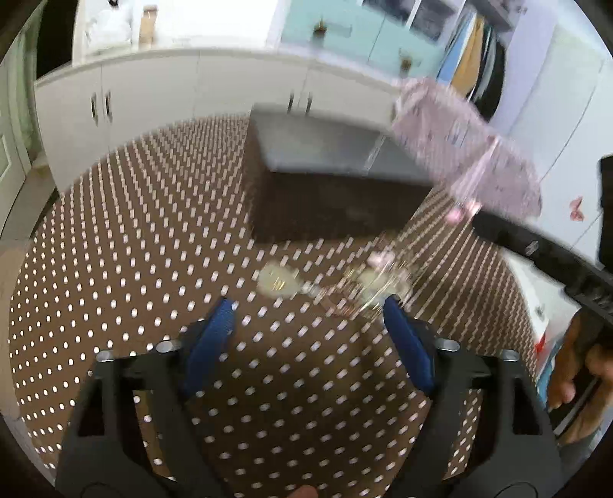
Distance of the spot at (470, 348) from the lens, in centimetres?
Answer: 15.3 cm
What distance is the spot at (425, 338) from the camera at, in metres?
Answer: 0.077 m
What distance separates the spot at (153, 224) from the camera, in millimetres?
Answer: 150 mm
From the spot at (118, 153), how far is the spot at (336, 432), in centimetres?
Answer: 31.5 cm
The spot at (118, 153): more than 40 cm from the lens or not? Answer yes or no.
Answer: No
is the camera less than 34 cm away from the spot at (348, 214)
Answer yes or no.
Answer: Yes
